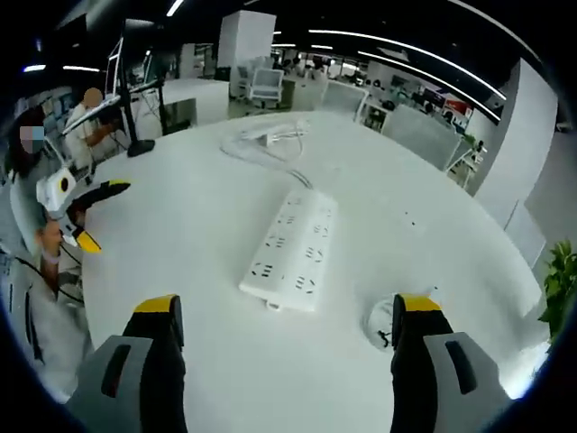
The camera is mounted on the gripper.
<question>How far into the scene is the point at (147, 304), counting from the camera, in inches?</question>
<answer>It's 3.1 in away.</answer>
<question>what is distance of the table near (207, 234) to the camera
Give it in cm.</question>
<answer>Its depth is about 27.8 cm.</answer>
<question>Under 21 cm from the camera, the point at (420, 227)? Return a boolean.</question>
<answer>False</answer>
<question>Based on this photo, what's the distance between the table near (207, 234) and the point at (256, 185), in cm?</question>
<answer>Somewhere around 15.0 cm.</answer>
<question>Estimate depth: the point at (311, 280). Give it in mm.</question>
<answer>It's roughly 215 mm from the lens.</answer>
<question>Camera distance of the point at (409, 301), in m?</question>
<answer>Maybe 0.083 m.</answer>
